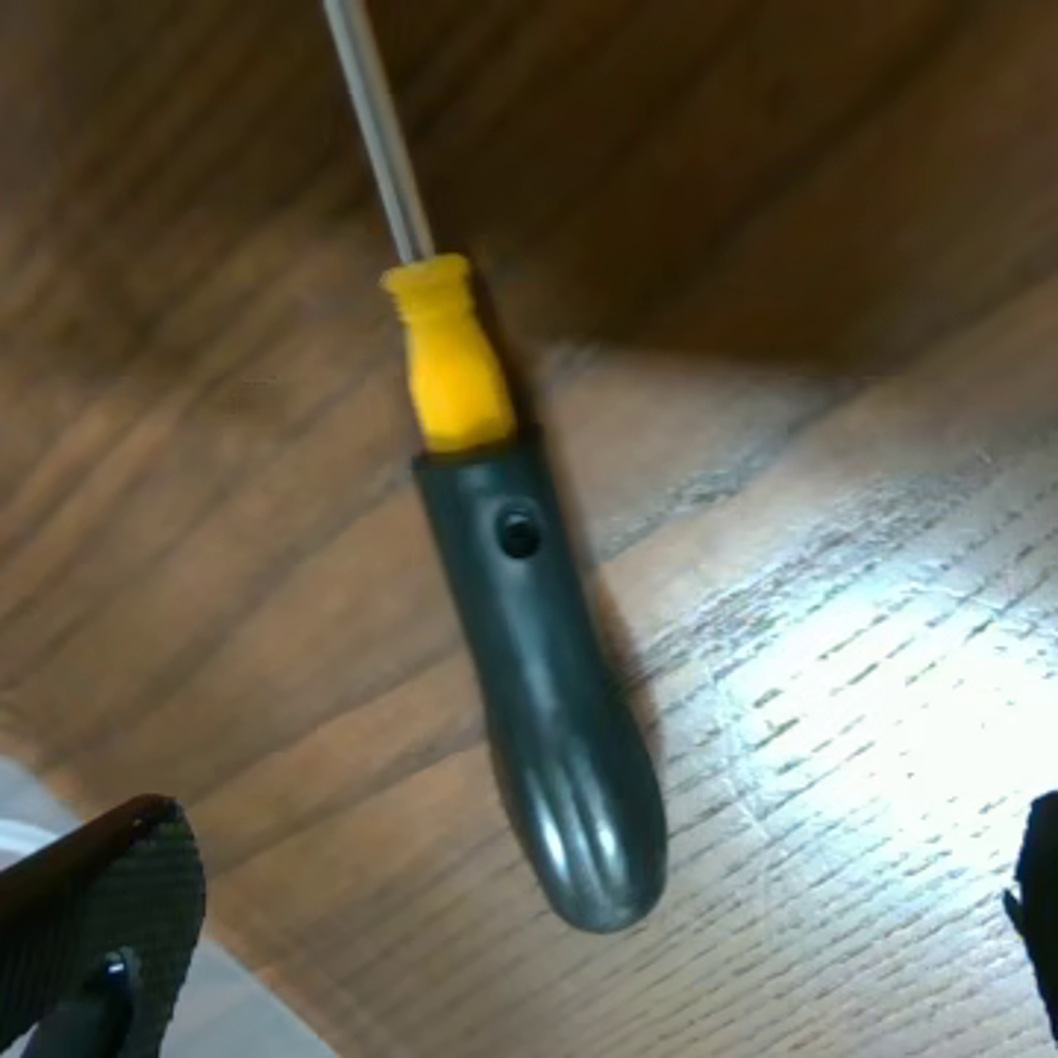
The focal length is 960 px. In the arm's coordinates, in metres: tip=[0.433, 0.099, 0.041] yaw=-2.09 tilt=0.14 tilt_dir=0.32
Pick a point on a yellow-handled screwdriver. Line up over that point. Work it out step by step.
Yellow-handled screwdriver: pixel (577, 777)
Going straight down, the gripper lands at: (621, 680)
Gap right in the picture ≈ -0.005 m
Gap up in the picture ≈ -0.011 m
Picture right, in the arm's axes = (cos(yaw), sin(yaw)) = (cos(-2.09), sin(-2.09)) = (-0.496, -0.868)
Picture up, in the arm's axes = (-sin(yaw), cos(yaw)) = (0.868, -0.496)
Move = gap right × picture right + gap up × picture up = -0.005 × (-0.496, -0.868) + (-0.011) × (0.868, -0.496) = (-0.007, 0.010) m
Goal = tip + move = (0.433, 0.099) + (-0.007, 0.010) = (0.426, 0.109) m
Length of the move = √((-0.007)² + 0.010²) = 0.012 m
Lined up to begin with (within 0.02 m)? 0.012 < 0.02, so yes
